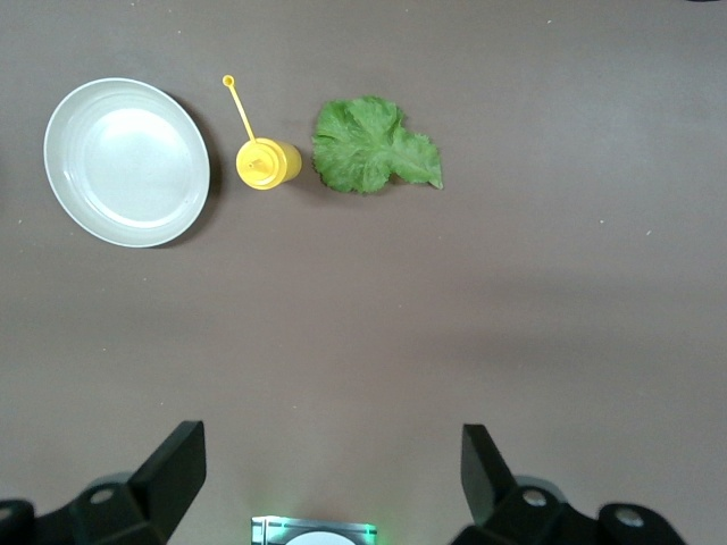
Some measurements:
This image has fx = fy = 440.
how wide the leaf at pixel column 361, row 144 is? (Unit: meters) 0.140 meters
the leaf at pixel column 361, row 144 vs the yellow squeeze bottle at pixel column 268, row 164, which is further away the leaf
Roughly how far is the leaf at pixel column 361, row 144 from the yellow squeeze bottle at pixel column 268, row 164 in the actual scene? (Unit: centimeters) 16.5 centimeters
